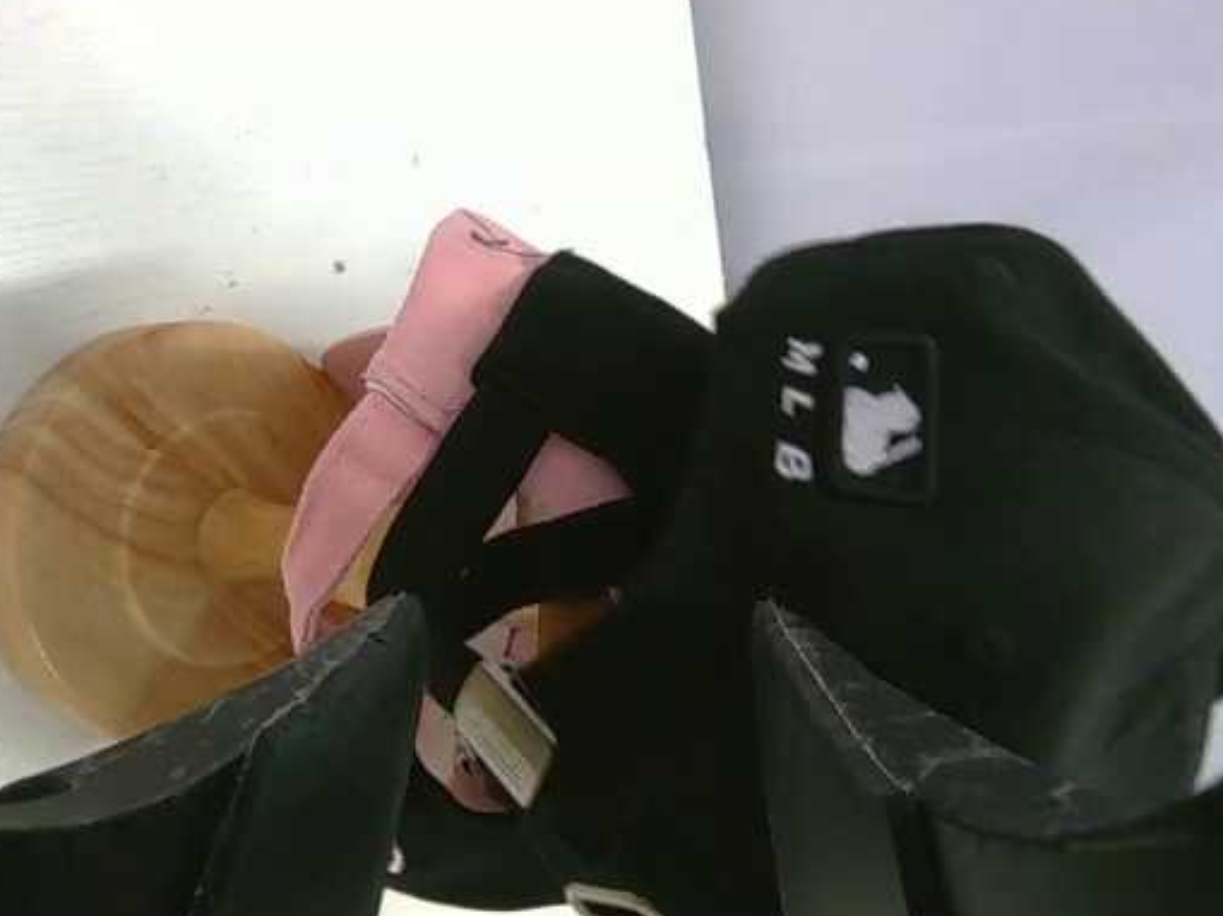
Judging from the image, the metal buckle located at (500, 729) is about 2.3 cm long.
